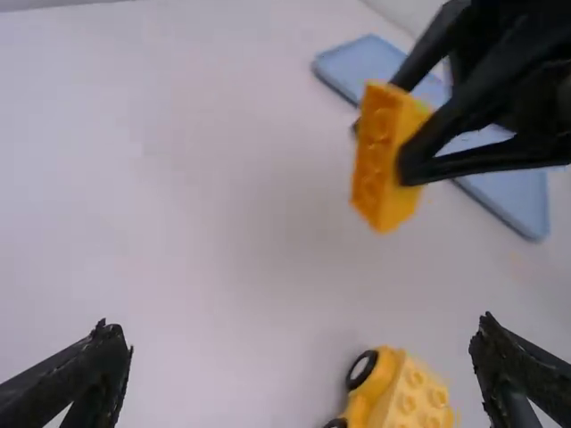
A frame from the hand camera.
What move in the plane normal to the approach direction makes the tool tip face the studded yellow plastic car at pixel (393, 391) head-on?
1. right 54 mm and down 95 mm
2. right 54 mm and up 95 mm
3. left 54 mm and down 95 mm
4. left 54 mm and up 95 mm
1
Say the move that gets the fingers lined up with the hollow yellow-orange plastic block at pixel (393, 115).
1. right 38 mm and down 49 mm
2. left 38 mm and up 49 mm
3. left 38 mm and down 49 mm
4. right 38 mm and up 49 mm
4
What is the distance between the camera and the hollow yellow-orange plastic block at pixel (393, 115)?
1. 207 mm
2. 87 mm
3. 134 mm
3
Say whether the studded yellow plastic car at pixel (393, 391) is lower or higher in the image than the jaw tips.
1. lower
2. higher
1
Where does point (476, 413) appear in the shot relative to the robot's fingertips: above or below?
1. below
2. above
1
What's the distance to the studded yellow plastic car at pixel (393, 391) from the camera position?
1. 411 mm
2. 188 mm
2
